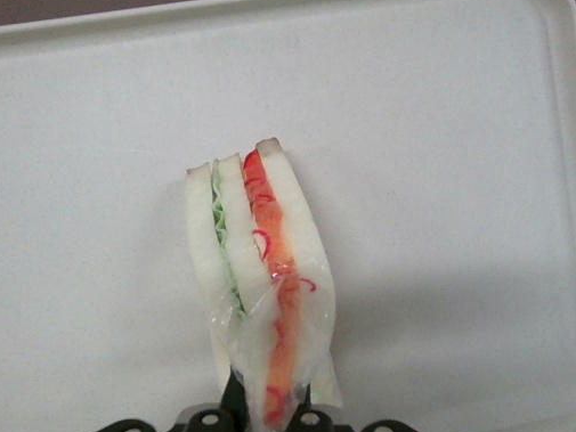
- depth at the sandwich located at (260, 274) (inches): 6.0
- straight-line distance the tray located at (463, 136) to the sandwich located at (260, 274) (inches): 5.8
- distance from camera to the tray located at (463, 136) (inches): 9.3
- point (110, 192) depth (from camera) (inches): 8.9
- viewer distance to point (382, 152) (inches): 9.2
